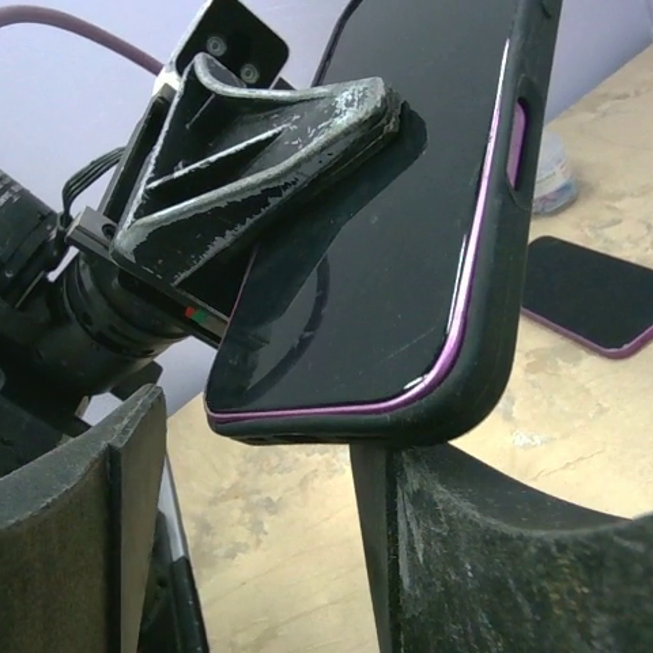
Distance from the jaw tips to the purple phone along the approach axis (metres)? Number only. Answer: 0.192
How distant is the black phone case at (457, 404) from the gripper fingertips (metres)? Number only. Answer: 0.072
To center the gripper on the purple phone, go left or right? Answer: right
